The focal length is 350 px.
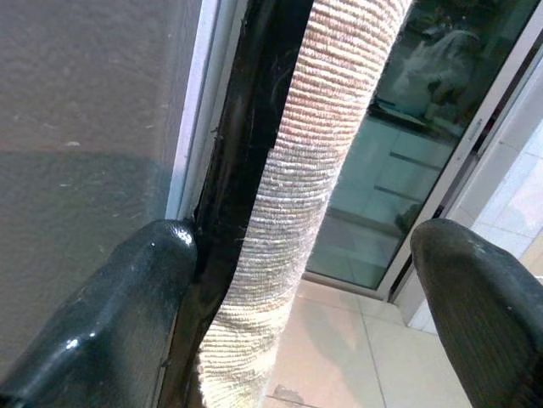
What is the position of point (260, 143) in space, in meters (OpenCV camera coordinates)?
(-0.003, -0.013, 0.077)

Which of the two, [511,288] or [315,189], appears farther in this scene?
[315,189]

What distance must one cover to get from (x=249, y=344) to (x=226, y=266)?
32 mm

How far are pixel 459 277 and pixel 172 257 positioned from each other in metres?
0.067

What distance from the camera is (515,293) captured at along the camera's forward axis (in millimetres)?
63

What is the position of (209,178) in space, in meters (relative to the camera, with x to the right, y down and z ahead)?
(-0.016, -0.006, 0.085)

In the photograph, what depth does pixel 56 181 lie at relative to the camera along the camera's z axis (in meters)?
0.091

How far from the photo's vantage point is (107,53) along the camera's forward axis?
0.076 meters

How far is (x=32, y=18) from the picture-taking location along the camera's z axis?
0.233 feet

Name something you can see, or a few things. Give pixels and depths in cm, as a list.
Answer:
- black seal (247, 170): 8.0 cm

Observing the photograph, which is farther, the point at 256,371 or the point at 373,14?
the point at 256,371

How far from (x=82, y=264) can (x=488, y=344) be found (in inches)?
4.25

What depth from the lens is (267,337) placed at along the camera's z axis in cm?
11.0

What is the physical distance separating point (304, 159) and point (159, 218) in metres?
0.045

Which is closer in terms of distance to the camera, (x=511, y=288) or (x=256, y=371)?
(x=511, y=288)

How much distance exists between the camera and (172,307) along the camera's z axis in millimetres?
89

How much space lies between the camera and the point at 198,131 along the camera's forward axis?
0.086 m

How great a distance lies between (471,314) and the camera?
7.1 cm
